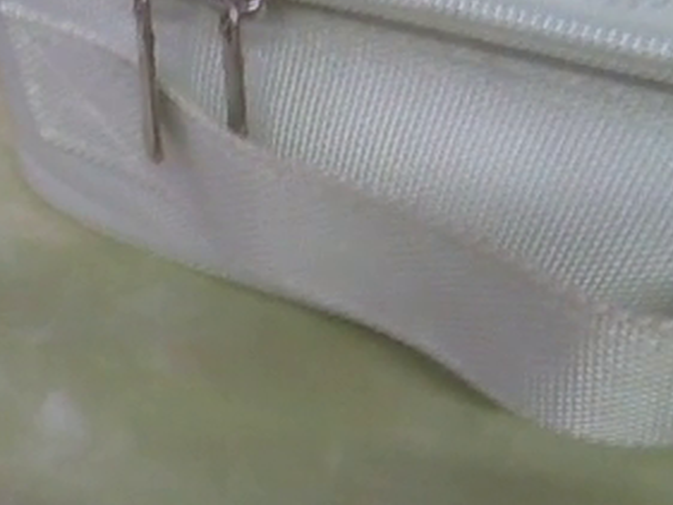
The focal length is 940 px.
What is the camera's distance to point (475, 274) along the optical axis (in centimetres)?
15.1

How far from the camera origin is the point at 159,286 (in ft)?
0.690

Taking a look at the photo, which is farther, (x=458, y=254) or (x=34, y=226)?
(x=34, y=226)

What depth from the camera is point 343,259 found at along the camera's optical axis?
0.164 metres

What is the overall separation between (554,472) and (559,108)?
7.5cm

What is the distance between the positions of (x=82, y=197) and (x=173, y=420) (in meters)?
0.059

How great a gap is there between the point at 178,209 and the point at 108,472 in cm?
5.5

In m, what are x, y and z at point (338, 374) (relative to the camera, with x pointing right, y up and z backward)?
(0.000, -0.025, -0.195)

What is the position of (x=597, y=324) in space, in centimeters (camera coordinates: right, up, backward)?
(3.7, -1.0, -14.0)

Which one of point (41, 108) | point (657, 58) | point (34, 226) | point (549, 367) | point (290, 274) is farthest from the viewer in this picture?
point (34, 226)

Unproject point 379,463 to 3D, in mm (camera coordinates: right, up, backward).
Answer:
(8, -41, -182)

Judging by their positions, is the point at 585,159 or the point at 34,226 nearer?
the point at 585,159

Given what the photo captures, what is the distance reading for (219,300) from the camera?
208mm

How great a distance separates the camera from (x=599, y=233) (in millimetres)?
149

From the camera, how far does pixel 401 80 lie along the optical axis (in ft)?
0.476

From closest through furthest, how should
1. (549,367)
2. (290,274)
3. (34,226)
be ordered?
(549,367), (290,274), (34,226)

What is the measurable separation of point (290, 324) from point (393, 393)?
2.7 cm

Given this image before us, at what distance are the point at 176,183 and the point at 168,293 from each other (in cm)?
3.6

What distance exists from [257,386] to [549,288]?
73 millimetres

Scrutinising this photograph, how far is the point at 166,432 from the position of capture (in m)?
0.184

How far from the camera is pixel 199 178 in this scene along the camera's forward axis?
0.171 meters

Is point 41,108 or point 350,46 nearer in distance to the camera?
point 350,46

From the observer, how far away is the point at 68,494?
17.4cm
